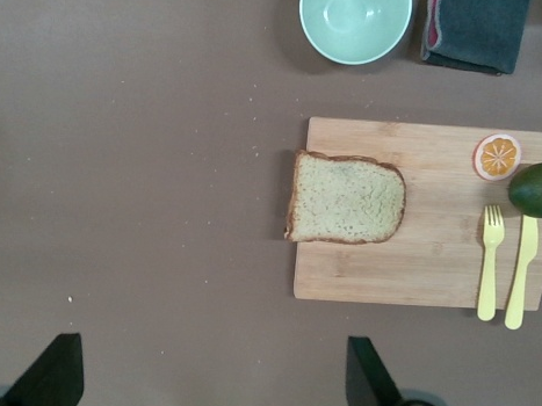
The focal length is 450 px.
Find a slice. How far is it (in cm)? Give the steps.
Position in the image: (347, 200)
Opposite edges: (292, 195), (404, 205)
Size in the image = sqrt((404 - 292)^2 + (205 - 195)^2) = 112 px
True size ≈ 14.1 cm
Distance from the camera = focal length * true size / size in the image = 450 * 14.1 / 112 = 56.7 cm
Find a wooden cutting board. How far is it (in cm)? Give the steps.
Position in the image: (427, 266)
Opposite edges: (429, 305), (440, 127)
Size in the image = sqrt((440 - 429)^2 + (305 - 127)^2) = 178 px
True size ≈ 23.6 cm
Distance from the camera = focal length * true size / size in the image = 450 * 23.6 / 178 = 59.7 cm
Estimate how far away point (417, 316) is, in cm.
61.1
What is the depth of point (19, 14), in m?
0.53
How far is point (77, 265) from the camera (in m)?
0.60
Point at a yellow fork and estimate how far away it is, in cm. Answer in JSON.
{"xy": [492, 211], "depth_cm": 56.3}
